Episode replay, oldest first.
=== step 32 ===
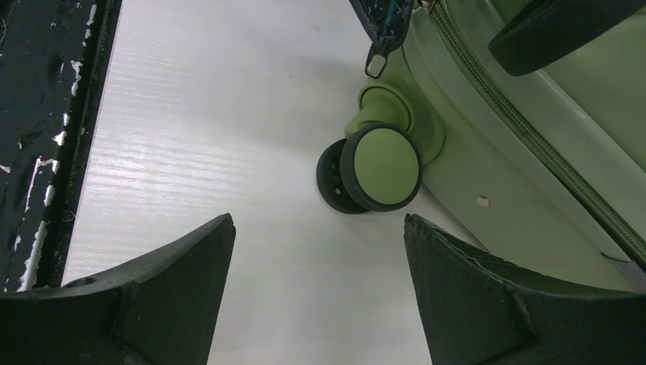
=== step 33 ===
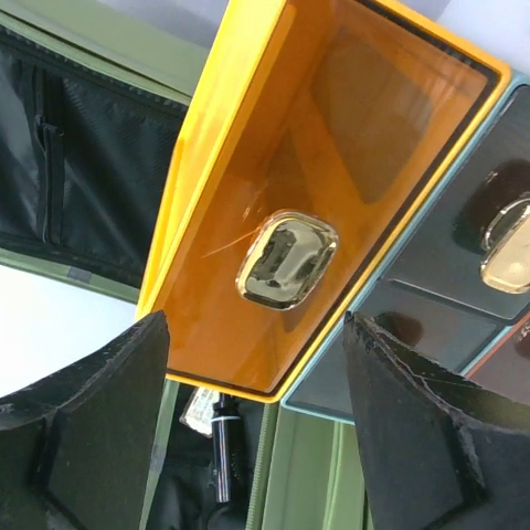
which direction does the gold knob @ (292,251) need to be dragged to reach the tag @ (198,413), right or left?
Left.

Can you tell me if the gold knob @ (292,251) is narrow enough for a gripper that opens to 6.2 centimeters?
Yes.

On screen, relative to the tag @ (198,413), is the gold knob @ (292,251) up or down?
Up.

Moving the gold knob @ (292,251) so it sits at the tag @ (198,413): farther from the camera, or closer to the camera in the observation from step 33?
Farther.

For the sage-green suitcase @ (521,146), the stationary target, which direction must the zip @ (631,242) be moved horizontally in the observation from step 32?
Left.

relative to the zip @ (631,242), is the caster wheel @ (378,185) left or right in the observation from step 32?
Left.

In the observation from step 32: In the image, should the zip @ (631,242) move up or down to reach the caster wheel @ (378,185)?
Up.

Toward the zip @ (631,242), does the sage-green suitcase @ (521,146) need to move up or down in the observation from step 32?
Down.

